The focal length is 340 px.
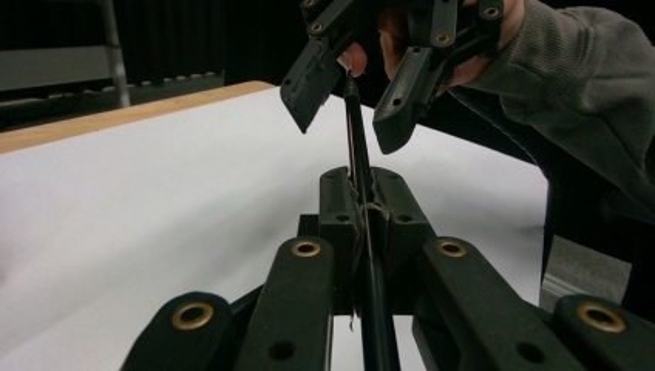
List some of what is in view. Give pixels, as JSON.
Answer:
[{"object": "brush handle", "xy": [356, 139]}]

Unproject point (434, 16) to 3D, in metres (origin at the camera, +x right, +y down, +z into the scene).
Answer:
(0.048, -0.077, 0.151)

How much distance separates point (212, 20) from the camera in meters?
2.399

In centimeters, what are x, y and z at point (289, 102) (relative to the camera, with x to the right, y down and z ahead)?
(-1.7, -3.7, 14.8)

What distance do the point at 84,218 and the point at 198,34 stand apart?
2451 mm

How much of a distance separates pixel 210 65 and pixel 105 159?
2.465m

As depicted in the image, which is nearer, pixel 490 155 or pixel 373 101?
pixel 490 155

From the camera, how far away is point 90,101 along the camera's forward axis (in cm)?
189.1

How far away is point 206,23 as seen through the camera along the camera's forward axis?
237.2 cm

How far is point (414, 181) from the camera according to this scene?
426mm

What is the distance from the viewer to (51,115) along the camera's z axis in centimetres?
168.7

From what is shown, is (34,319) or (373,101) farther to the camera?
(373,101)

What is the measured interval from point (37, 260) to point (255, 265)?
0.503 feet

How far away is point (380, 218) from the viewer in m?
0.086

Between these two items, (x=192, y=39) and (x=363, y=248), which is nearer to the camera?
(x=363, y=248)

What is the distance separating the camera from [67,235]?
26.2 centimetres

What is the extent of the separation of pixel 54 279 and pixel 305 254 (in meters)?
0.245

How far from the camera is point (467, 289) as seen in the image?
61 mm
